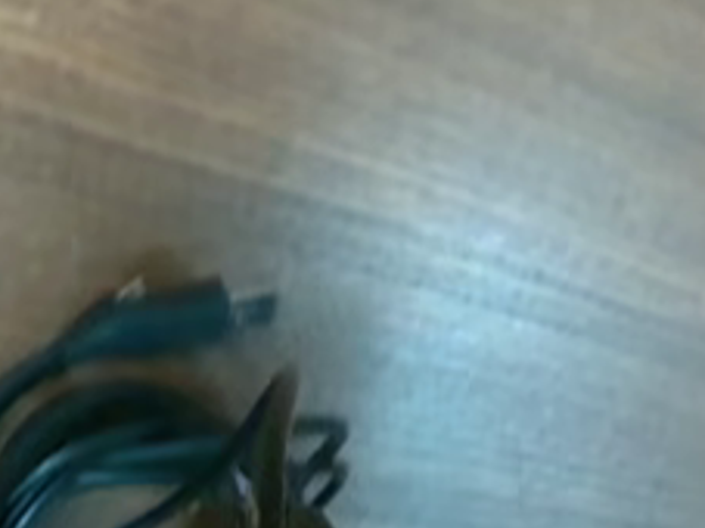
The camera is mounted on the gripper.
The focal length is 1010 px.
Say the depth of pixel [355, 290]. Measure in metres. 0.261 m.
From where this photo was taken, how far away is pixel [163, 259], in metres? 0.231 m.
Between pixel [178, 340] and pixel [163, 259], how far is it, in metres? 0.020 m.
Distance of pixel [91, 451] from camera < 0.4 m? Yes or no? Yes.
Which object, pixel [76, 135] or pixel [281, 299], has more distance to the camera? Pixel [281, 299].
